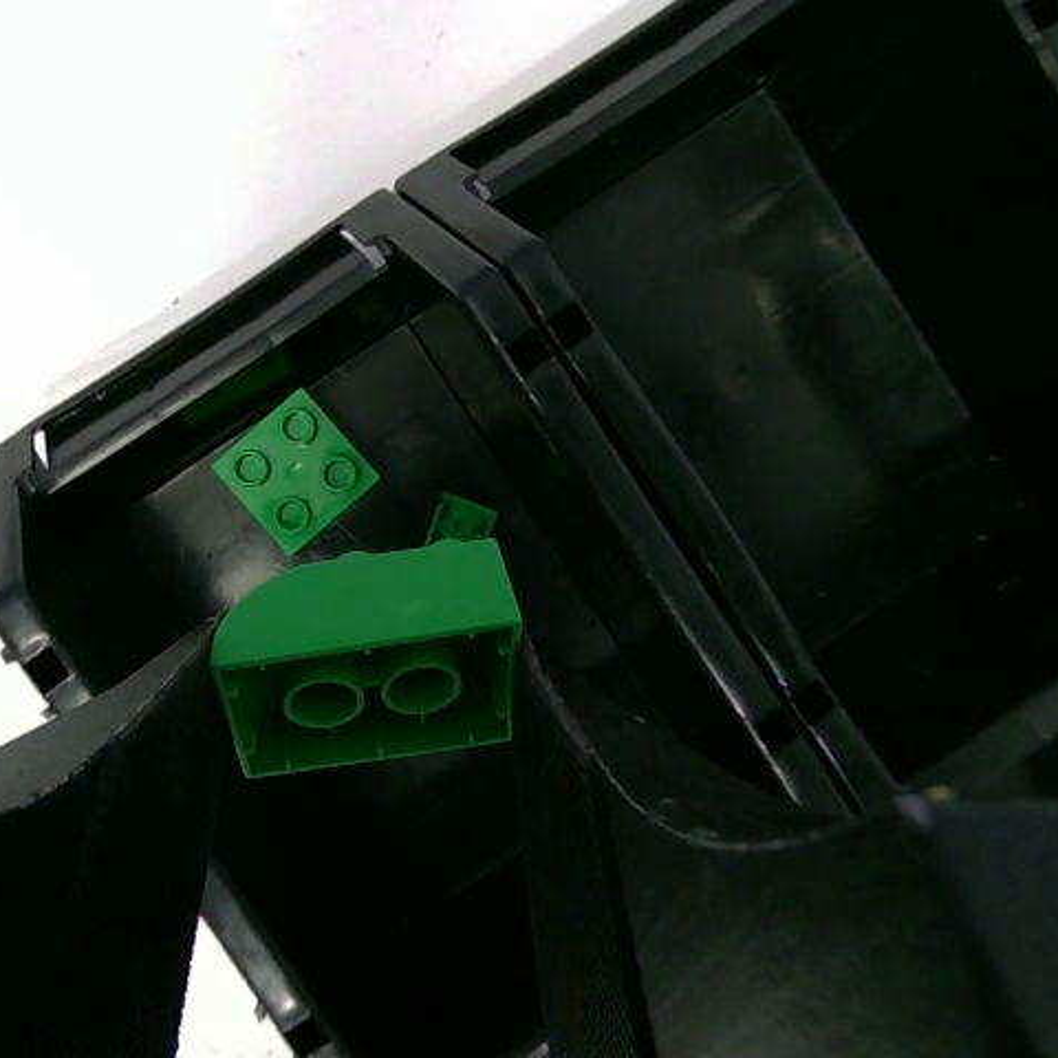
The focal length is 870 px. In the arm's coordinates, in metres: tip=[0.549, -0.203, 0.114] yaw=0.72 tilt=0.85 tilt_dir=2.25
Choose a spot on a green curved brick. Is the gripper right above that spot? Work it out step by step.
Green curved brick: pixel (362, 649)
Spot straight below the gripper: (370, 636)
Error right in the image ≈ -0.001 m
Error up in the image ≈ 0.001 m
Image right, in the arm's axes = (cos(yaw), sin(yaw)) = (cos(0.72), sin(0.72)) = (0.752, 0.659)
Image up, in the arm's axes = (-sin(yaw), cos(yaw)) = (-0.659, 0.752)
Move = error right × image right + error up × image up = -0.001 × (0.752, 0.659) + 0.001 × (-0.659, 0.752) = (-0.001, 0.000) m
New position = tip + move = (0.549, -0.203) + (-0.001, 0.000) = (0.548, -0.203) m
Length of the move = √((-0.001)² + 0.000²) = 0.001 m
Lined up (within 0.02 m)? 0.001 < 0.02, so yes
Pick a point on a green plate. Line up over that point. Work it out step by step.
Green plate: pixel (294, 470)
Spot straight below the gripper: (370, 636)
Error right in the image ≈ -0.020 m
Error up in the image ≈ 0.032 m
Image right, in the arm's axes = (cos(yaw), sin(yaw)) = (cos(0.72), sin(0.72)) = (0.752, 0.659)
Image up, in the arm's axes = (-sin(yaw), cos(yaw)) = (-0.659, 0.752)
Move = error right × image right + error up × image up = -0.020 × (0.752, 0.659) + 0.032 × (-0.659, 0.752) = (-0.036, 0.011) m
New position = tip + move = (0.549, -0.203) + (-0.036, 0.011) = (0.513, -0.192) m
Length of the move = √((-0.036)² + 0.011²) = 0.038 m
Lined up to begin with (within 0.02 m)? 0.038 ≥ 0.02, so no
